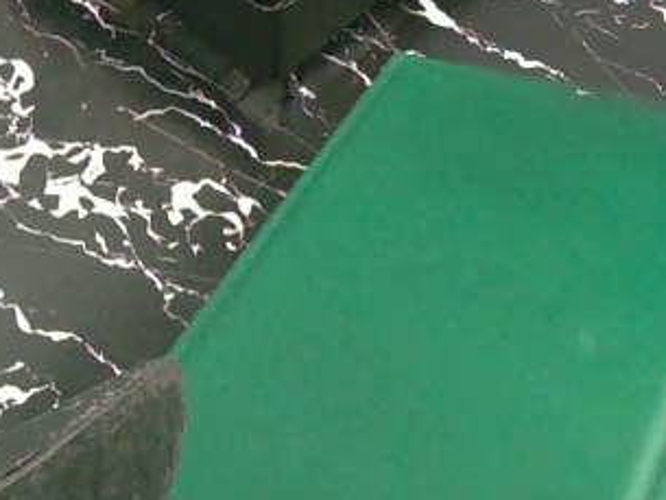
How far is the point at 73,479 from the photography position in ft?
0.35

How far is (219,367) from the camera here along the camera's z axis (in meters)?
0.30

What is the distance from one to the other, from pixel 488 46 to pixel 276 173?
15.6 centimetres

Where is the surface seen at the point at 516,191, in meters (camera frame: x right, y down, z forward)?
(0.069, -0.022, 0.316)

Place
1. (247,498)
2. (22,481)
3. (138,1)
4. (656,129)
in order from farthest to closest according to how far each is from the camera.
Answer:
(138,1) → (656,129) → (247,498) → (22,481)

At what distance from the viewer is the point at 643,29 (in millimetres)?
522

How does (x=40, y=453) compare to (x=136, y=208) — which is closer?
(x=40, y=453)

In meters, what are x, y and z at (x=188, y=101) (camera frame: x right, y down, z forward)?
(-0.074, -0.077, 0.460)

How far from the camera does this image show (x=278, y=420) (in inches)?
10.97

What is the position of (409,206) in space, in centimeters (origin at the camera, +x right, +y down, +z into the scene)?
(2.9, -1.6, 32.4)

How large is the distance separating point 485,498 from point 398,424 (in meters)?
0.04

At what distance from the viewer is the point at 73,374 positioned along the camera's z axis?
1.256ft

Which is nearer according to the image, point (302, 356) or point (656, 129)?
point (302, 356)

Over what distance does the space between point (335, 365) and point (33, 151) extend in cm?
22.5

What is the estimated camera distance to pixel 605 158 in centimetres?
31.5

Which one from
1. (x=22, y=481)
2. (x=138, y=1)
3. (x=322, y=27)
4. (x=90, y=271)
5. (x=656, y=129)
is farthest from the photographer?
(x=138, y=1)

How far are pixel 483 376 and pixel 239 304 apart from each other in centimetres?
9.4

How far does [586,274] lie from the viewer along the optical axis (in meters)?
0.29

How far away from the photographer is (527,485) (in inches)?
9.69

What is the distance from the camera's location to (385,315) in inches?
11.63

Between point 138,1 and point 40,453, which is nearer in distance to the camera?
point 40,453

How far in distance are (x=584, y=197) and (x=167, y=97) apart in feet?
0.80

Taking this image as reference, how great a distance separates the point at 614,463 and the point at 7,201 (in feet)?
1.01
